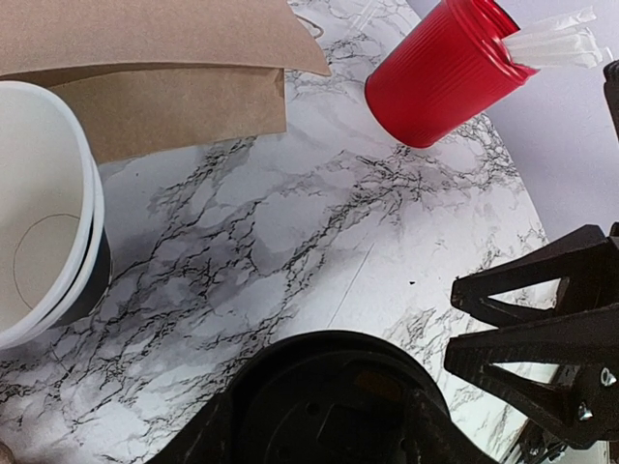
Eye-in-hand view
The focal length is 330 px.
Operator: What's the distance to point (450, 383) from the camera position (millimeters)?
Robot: About 267 mm.
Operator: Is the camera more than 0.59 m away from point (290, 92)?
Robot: No.
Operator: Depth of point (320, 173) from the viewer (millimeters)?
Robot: About 266 mm.
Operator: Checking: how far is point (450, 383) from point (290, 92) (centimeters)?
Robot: About 30.7 cm.
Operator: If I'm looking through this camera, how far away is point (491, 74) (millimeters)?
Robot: About 215 mm.
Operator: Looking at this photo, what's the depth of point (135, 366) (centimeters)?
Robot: About 17.0 cm.
